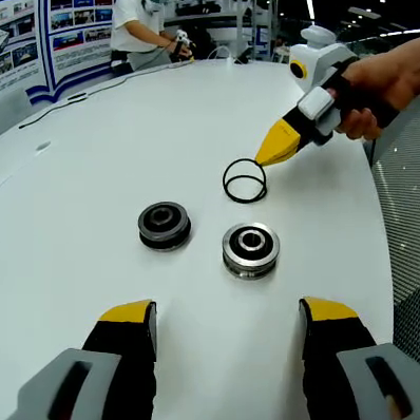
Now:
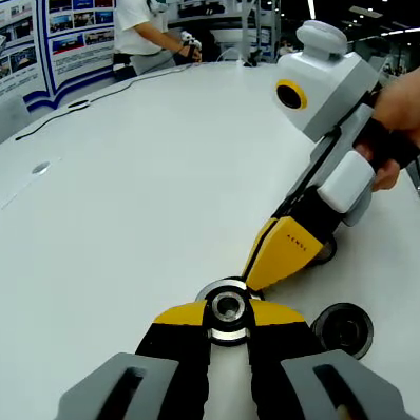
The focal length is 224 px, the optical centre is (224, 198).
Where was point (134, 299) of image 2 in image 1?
[103, 222]
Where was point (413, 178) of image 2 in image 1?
[368, 153]
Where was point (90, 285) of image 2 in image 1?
[73, 216]
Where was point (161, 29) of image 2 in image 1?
[157, 27]
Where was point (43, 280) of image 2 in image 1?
[39, 217]
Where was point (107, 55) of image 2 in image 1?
[105, 52]
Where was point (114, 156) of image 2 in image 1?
[104, 135]
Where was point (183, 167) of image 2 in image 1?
[156, 140]
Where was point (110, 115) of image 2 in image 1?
[104, 105]
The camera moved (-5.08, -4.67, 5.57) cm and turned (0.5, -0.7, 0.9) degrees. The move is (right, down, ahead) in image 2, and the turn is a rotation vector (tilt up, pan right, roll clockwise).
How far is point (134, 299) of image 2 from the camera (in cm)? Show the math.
Match in image 1: (103, 222)
Lens distortion: too large to triangulate
Depth by eye ≈ 14.2 cm
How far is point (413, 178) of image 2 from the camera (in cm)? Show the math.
Match in image 1: (368, 153)
Lens distortion: too large to triangulate
Depth by eye ≈ 25.6 cm
